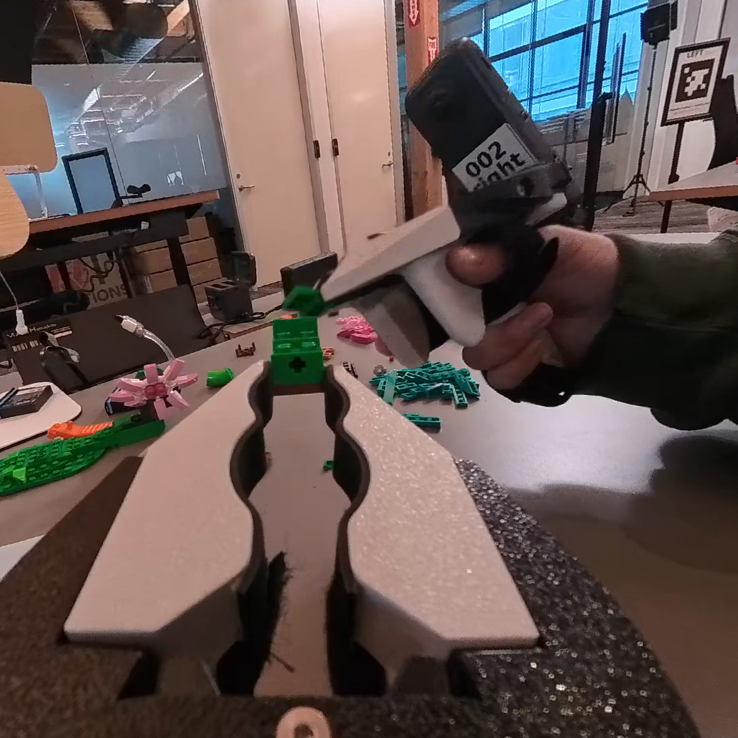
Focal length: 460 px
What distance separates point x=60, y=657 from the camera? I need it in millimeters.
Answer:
51 mm
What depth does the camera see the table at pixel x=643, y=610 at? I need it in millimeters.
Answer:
186 mm
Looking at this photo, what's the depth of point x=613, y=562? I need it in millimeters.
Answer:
210 mm
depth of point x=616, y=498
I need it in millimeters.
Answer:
250 mm
